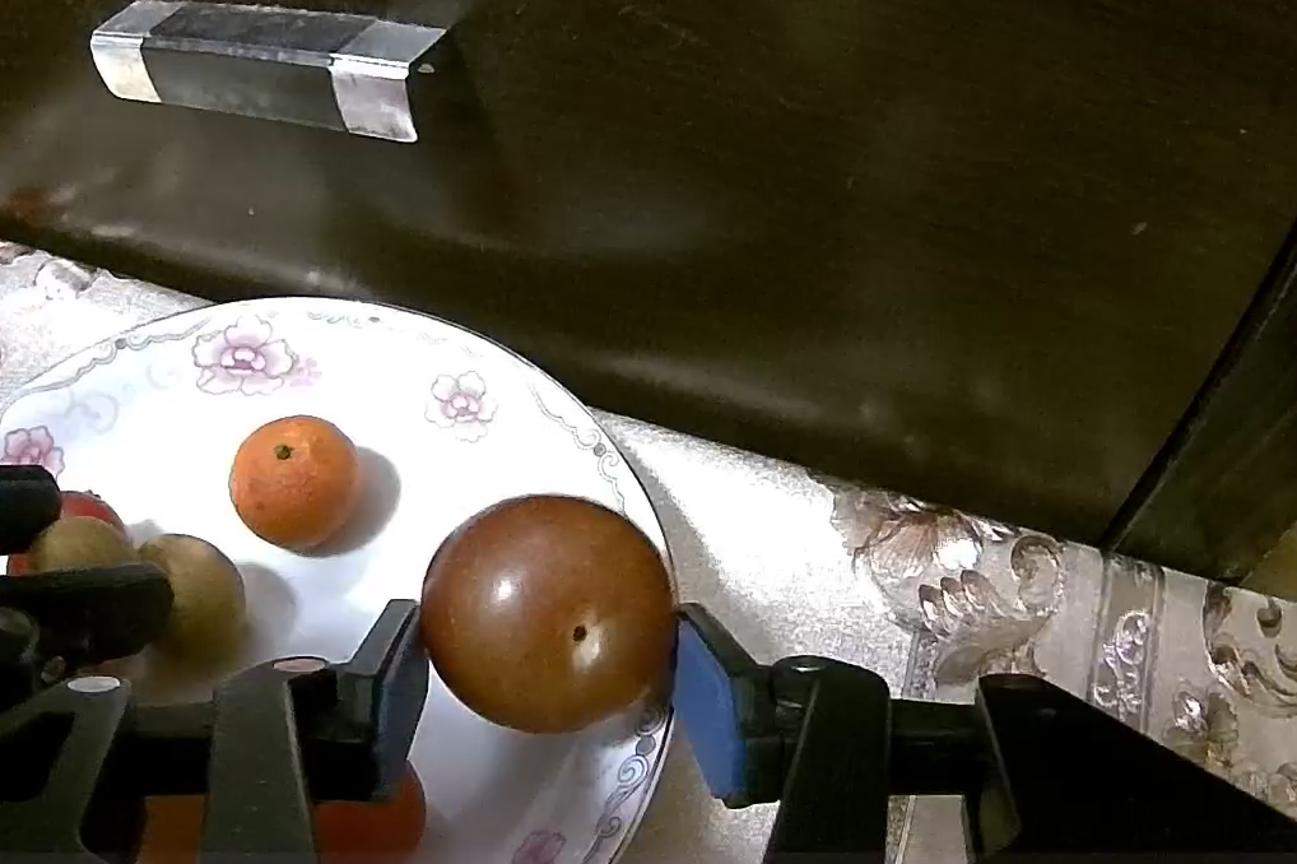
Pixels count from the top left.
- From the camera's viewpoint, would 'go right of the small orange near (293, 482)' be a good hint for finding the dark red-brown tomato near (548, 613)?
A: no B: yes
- B
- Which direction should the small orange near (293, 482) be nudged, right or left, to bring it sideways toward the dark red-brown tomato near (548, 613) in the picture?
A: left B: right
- B
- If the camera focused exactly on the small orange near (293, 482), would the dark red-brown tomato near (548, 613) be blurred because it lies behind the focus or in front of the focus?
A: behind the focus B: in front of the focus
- B
